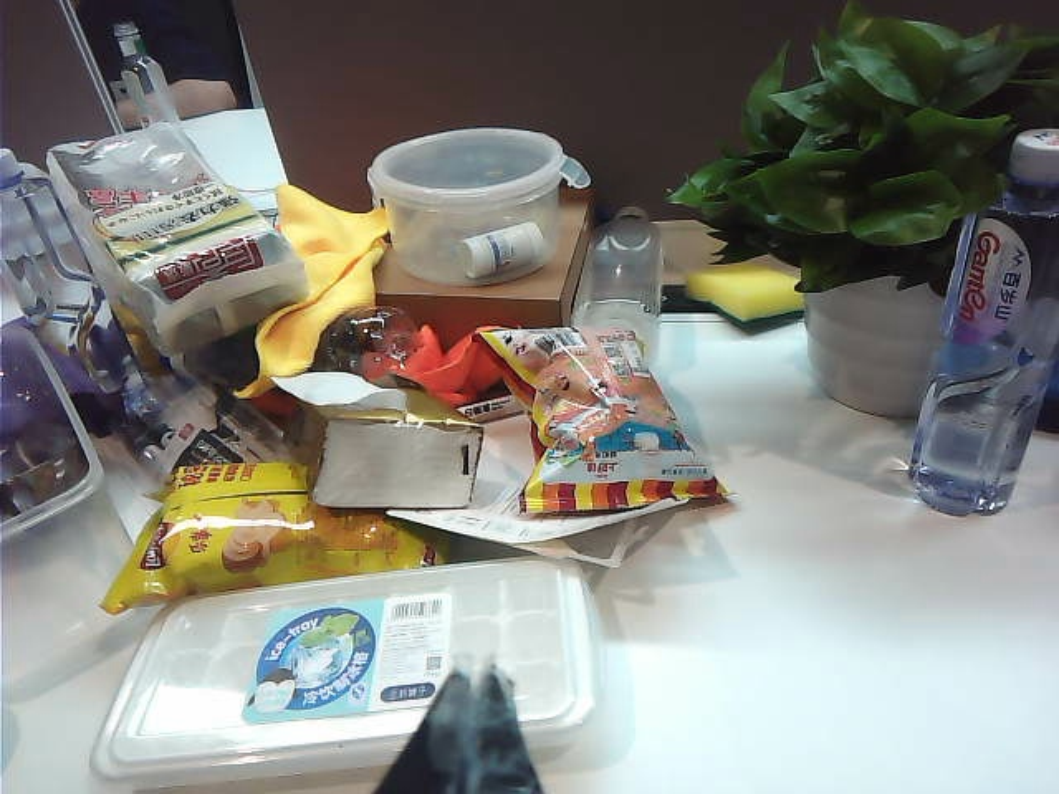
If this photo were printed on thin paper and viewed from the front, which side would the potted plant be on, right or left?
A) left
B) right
B)
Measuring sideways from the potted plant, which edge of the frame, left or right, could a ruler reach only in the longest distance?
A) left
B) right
A)
